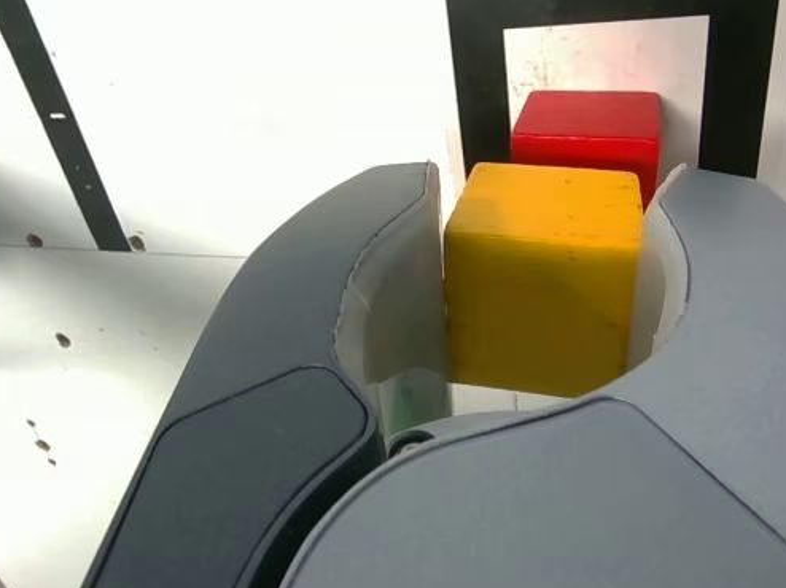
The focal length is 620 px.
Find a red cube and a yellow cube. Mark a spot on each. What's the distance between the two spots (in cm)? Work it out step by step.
Red cube: pixel (568, 129), depth ≈ 17.6 cm
Yellow cube: pixel (551, 304), depth ≈ 11.9 cm
Difference across the image ≈ 4.5 cm
Depth difference = 17.6 - 11.9 = 5.7 cm
Distance = √(difference across the image² + depth difference²) = √(4.5² + 5.7²) = 7.3 cm
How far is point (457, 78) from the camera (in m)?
0.212
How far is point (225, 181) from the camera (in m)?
0.261
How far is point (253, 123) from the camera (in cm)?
24.2
